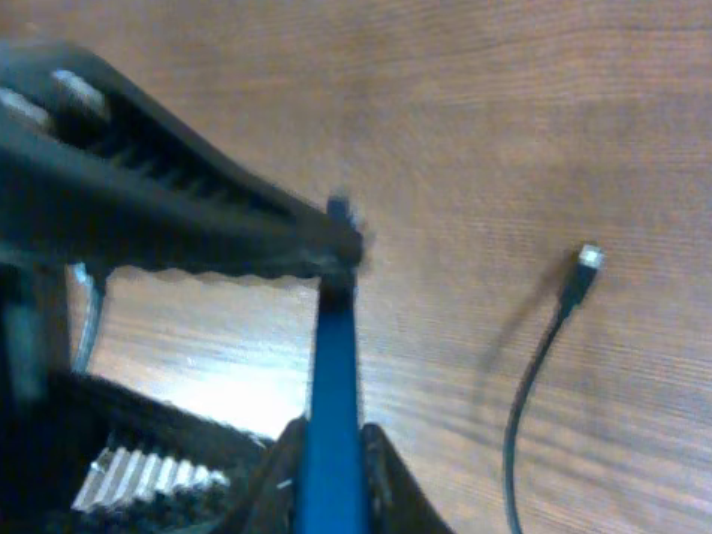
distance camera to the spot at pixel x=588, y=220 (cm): 20.9
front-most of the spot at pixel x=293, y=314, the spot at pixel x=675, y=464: spot at pixel x=675, y=464
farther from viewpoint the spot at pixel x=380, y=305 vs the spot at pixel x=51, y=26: spot at pixel x=51, y=26
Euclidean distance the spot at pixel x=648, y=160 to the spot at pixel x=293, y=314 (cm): 19.5
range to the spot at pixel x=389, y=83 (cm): 24.9
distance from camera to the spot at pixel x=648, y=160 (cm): 19.6
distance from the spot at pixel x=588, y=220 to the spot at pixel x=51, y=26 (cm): 44.0
